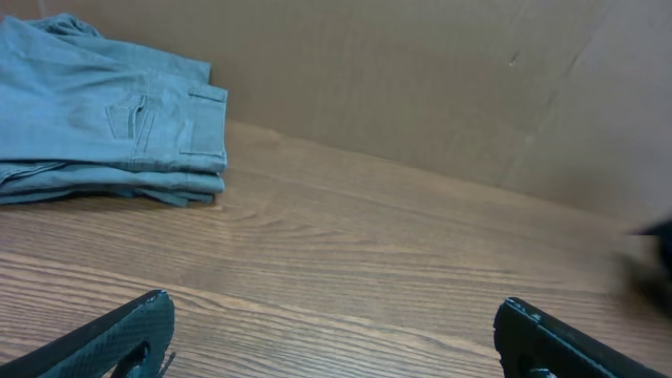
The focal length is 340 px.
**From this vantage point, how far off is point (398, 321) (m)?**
0.316

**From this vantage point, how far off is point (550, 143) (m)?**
0.616

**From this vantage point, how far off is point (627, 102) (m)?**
0.576

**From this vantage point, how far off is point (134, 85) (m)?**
0.446

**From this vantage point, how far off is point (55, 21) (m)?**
0.459

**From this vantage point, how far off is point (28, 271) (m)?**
0.259

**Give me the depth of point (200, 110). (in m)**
0.457

